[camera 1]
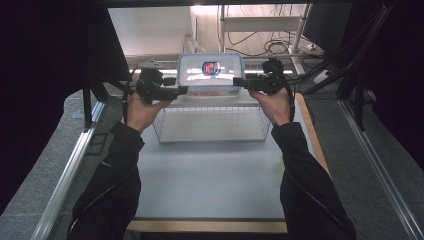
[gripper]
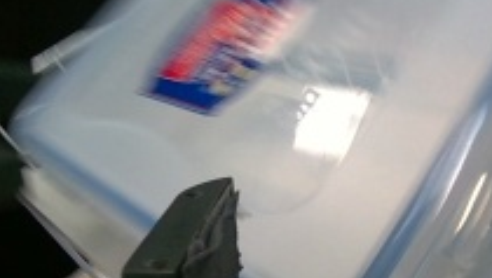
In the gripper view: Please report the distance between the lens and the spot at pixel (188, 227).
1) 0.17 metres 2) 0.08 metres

2)

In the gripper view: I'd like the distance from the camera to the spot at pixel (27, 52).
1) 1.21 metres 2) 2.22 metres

1)

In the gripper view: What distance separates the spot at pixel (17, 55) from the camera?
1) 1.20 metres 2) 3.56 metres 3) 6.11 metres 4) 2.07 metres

1)

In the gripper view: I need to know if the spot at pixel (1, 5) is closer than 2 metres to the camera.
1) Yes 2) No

1)

